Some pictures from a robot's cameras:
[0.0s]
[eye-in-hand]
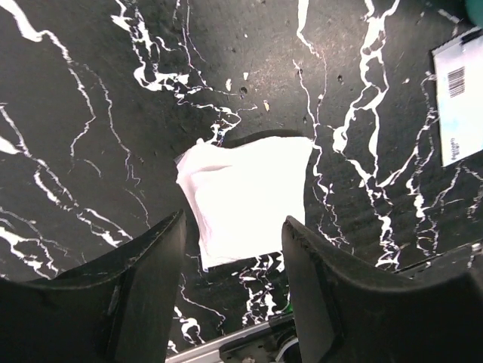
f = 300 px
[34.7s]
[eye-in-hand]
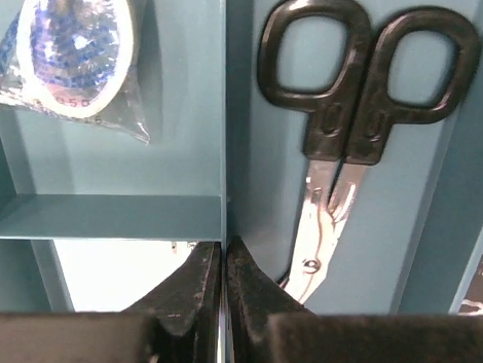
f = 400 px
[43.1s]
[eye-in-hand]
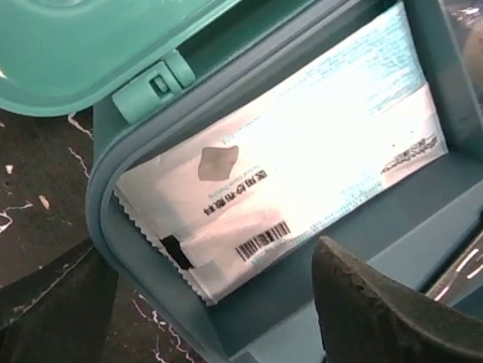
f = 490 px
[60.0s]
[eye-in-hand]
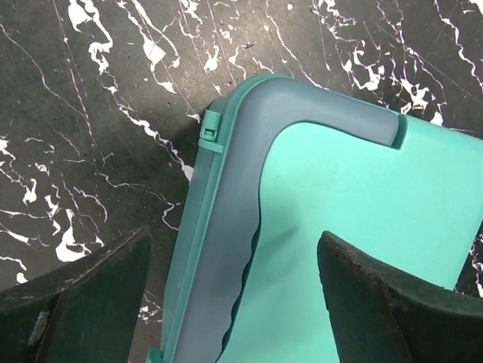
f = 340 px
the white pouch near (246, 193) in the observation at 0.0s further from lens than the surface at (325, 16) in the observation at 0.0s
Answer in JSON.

{"value": true}

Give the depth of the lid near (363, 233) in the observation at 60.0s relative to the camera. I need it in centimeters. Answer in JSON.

{"value_cm": 17.3}

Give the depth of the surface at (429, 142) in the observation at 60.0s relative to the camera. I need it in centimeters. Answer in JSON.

{"value_cm": 17.0}

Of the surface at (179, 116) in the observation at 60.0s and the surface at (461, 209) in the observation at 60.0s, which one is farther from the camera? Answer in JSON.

{"value": "surface at (179, 116) in the observation at 60.0s"}

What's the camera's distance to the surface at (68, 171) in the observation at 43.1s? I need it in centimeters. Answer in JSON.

{"value_cm": 24.2}

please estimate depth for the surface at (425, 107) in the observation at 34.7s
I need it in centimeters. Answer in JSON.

{"value_cm": 12.2}

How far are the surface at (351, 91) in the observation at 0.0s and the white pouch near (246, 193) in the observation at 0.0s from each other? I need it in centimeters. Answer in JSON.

{"value_cm": 10.0}

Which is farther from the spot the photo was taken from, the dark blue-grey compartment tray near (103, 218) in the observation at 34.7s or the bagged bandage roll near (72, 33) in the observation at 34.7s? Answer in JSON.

{"value": "dark blue-grey compartment tray"}

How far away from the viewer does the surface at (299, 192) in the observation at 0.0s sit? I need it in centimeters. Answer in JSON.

{"value_cm": 22.5}

